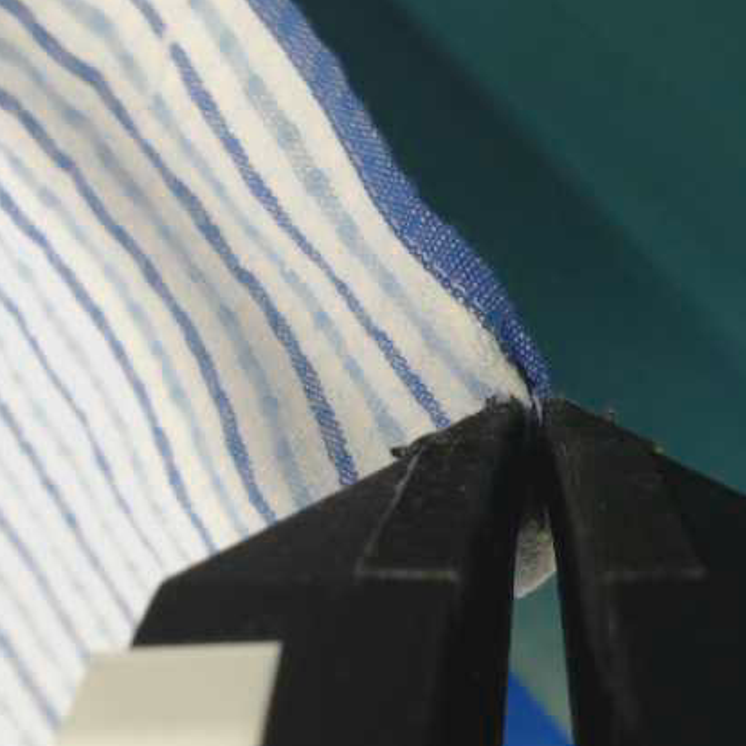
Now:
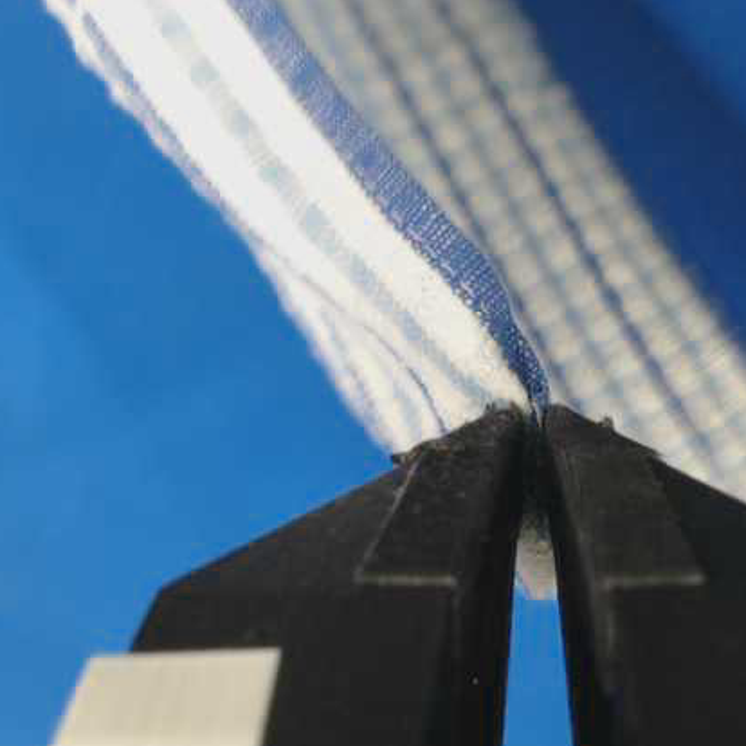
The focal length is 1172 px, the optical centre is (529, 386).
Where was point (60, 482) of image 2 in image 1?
out of view
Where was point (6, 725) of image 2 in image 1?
out of view
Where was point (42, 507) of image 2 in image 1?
out of view
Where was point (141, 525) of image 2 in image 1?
out of view
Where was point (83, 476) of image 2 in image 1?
out of view
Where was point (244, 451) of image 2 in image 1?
out of view
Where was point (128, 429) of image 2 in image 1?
out of view
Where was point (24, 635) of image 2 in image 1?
out of view
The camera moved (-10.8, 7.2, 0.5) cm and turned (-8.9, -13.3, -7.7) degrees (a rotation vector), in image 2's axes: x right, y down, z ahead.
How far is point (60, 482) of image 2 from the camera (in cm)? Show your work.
Match in image 1: out of view, so can't triangulate
Depth by eye ≈ 34.9 cm
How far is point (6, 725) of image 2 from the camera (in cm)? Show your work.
Match in image 1: out of view, so can't triangulate
Depth by eye ≈ 32.7 cm
